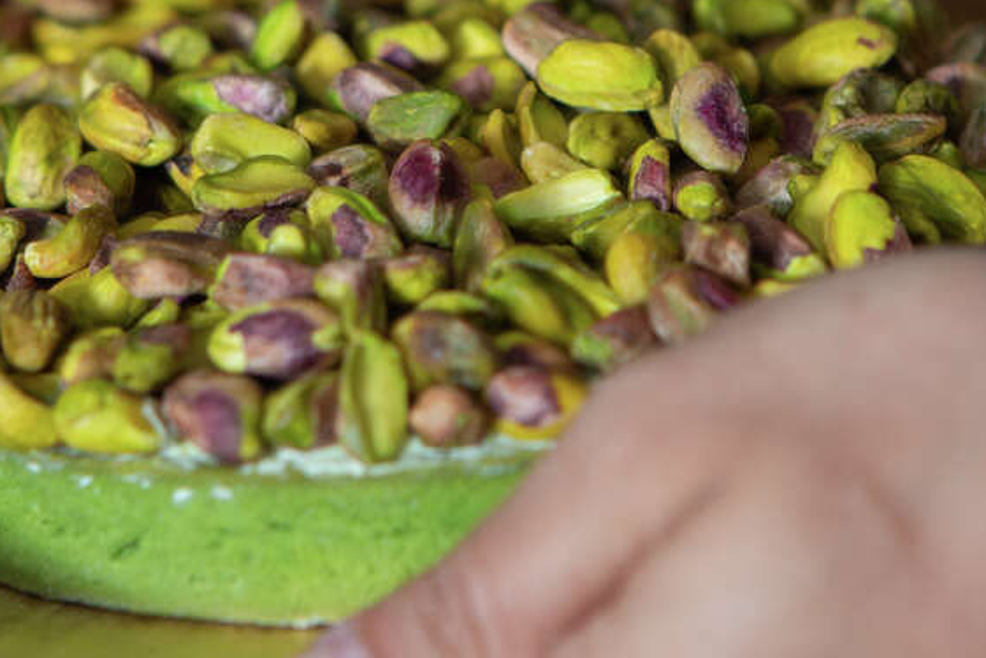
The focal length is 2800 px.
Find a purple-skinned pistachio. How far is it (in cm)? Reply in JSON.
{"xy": [276, 340], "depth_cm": 35.8}
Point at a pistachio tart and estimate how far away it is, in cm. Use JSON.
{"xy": [343, 234], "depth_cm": 37.3}
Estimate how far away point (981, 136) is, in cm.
40.7
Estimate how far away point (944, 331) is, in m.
0.319
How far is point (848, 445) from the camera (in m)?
0.316
